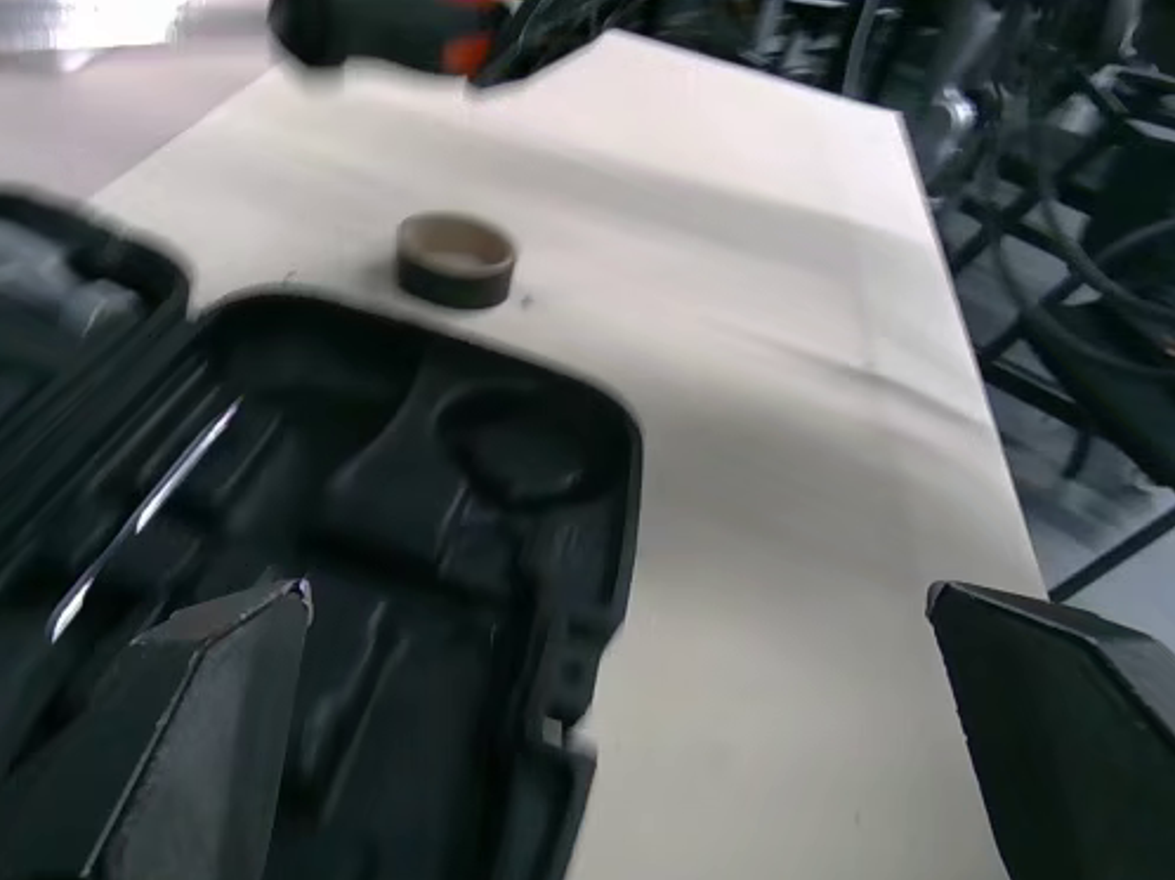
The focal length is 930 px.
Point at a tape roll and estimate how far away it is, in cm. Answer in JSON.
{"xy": [451, 255], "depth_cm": 37.5}
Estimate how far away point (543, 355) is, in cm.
34.6
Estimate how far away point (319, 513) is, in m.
0.229
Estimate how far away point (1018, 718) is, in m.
0.086
